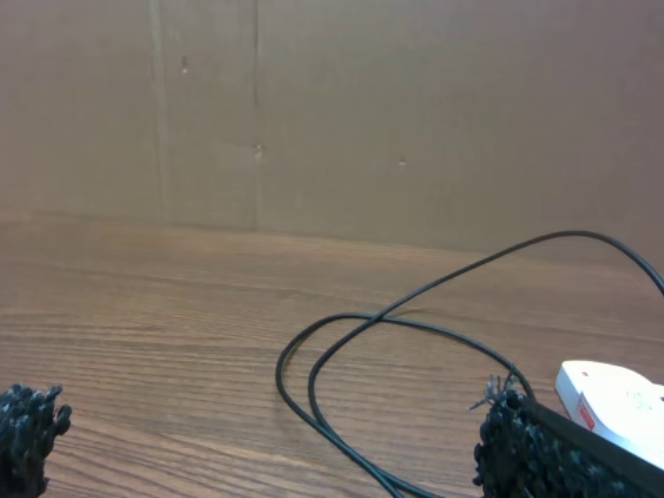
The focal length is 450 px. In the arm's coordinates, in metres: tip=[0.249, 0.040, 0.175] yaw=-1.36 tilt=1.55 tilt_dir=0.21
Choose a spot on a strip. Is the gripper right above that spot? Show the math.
Strip: pixel (645, 412)
Going straight down, the gripper lands: below the picture
Error right in the picture ≈ 0.226 m
Error up in the picture ≈ 0.132 m
Picture right, in the arm's axes = (cos(yaw), sin(yaw)) = (cos(-1.36), sin(-1.36)) = (0.209, -0.978)
Picture up, in the arm's axes = (-sin(yaw), cos(yaw)) = (0.978, 0.209)
Move = error right × picture right + error up × picture up = 0.226 × (0.209, -0.978) + 0.132 × (0.978, 0.209) = (0.176, -0.193) m
New position = tip + move = (0.249, 0.040) + (0.176, -0.193) = (0.425, -0.153) m
Distance to move = √(0.176² + (-0.193)²) = 0.261 m
Lined up (within 0.02 m)? 0.261 ≥ 0.02, so no
